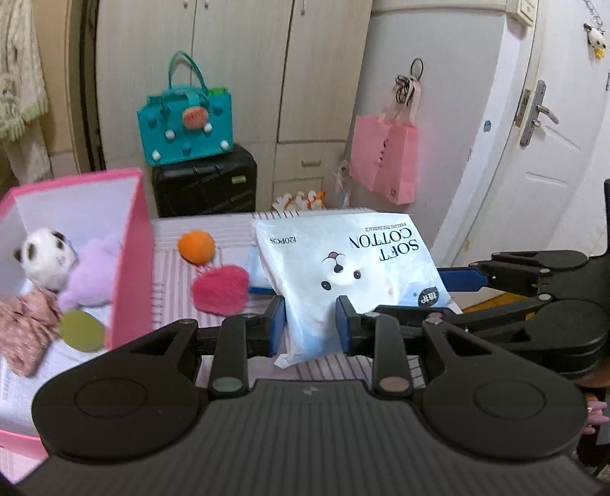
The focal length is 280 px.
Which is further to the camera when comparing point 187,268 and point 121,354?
point 187,268

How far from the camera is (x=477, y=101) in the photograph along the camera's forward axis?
629 millimetres

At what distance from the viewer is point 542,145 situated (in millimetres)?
700

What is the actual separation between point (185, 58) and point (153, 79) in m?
0.134

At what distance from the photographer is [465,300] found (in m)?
1.174

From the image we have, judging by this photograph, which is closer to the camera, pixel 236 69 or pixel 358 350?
pixel 358 350

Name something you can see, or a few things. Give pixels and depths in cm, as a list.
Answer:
- pink box [131,260]: 20.6 cm

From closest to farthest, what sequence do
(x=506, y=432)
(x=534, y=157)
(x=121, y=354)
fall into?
1. (x=506, y=432)
2. (x=121, y=354)
3. (x=534, y=157)

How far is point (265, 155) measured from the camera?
1175mm

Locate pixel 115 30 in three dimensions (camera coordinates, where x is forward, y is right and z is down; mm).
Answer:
(596, -649, -688)

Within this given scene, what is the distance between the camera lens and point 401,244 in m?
0.194

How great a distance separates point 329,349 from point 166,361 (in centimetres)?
11.0

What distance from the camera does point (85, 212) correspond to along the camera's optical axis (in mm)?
282

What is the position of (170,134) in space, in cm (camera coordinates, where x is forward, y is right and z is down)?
(77.6, -42.9, -31.5)

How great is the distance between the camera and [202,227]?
399 millimetres

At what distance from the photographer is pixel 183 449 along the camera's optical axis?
0.036 m

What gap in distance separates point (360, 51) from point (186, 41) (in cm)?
71.8

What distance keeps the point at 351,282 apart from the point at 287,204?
118.1 cm
